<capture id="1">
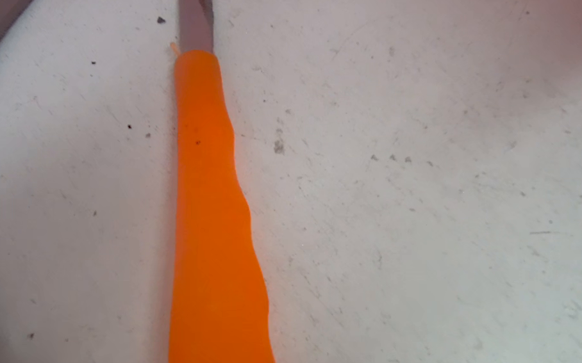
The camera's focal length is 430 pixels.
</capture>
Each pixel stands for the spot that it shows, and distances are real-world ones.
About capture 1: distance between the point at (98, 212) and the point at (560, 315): 5.8 inches
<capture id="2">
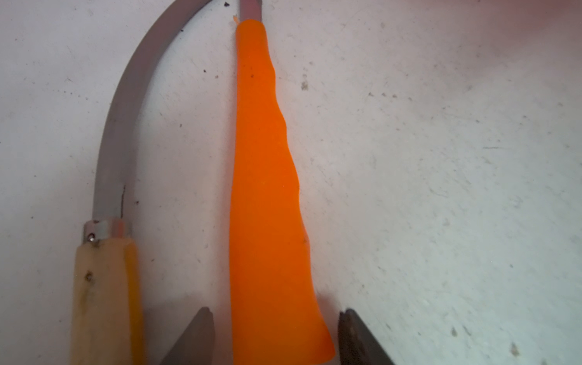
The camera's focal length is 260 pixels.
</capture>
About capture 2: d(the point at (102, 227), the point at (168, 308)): 1.5 inches
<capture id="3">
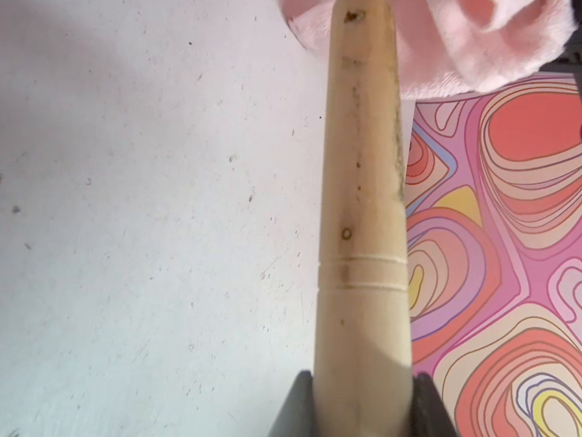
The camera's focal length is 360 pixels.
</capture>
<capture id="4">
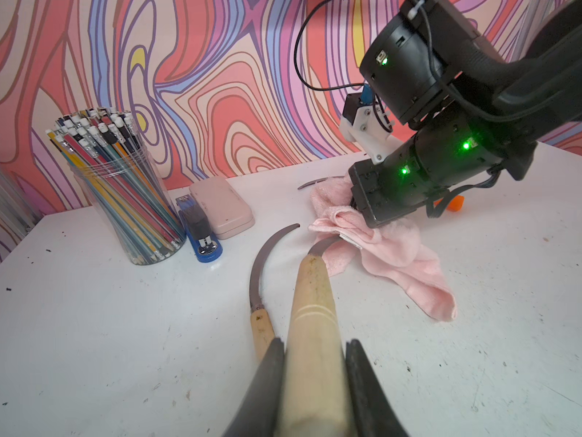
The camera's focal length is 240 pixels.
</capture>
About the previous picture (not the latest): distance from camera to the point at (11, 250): 4.8 inches
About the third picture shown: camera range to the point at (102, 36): 5.2 inches
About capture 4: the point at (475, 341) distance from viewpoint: 9.3 inches
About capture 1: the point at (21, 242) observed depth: 5.4 inches
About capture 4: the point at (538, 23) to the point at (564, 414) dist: 31.5 inches
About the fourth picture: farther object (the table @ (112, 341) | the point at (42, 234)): The point at (42, 234)
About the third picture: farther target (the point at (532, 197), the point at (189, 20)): The point at (532, 197)
